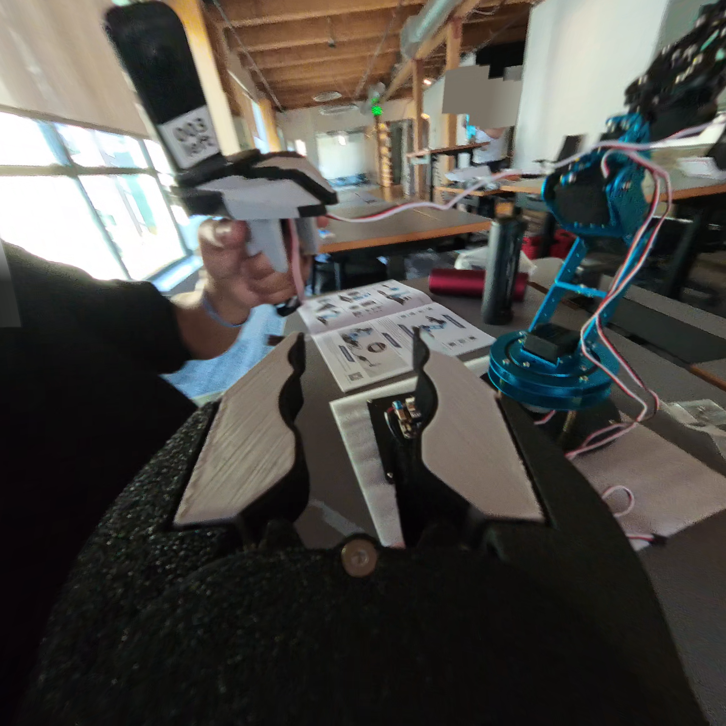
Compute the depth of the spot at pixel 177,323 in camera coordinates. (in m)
The depth is 0.381 metres.
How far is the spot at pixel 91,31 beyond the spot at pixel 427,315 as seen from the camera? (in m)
1.507 metres behind.
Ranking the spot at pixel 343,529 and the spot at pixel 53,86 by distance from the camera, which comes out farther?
The spot at pixel 53,86 is further.
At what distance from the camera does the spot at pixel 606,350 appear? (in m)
It's about 0.312 metres away.
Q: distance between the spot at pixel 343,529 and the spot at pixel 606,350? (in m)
Close to 0.316 metres.
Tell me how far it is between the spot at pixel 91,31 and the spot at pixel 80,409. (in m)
approx 3.440 metres
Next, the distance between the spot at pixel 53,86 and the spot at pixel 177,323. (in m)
Somewhere around 2.600 metres.
